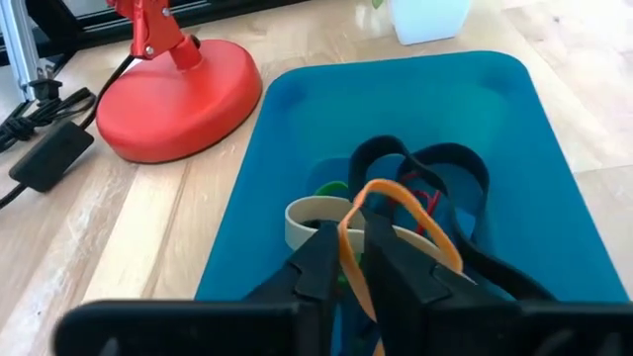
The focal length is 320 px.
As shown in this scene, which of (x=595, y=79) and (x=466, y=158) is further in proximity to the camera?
(x=595, y=79)

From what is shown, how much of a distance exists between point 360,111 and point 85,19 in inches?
18.48

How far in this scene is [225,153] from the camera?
0.820ft

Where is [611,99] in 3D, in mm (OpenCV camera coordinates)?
(195, -54, 211)

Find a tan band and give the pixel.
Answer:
[301, 215]

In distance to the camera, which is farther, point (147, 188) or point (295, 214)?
point (147, 188)

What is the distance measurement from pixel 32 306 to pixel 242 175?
175 mm

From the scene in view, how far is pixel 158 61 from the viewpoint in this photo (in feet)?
1.009

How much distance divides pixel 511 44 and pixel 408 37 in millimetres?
85

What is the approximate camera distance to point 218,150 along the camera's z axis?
0.254 metres

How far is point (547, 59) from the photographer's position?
247 millimetres

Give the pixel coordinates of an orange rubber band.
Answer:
(397,214)

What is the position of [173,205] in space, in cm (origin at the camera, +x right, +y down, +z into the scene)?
(-10.3, 1.7, 22.7)

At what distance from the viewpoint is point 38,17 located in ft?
1.313

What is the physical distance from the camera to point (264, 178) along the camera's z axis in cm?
15.9

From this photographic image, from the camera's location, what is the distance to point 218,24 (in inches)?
16.03

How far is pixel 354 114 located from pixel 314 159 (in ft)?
0.142

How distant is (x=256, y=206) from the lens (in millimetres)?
149

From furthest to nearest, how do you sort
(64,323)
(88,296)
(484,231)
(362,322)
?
1. (88,296)
2. (484,231)
3. (362,322)
4. (64,323)
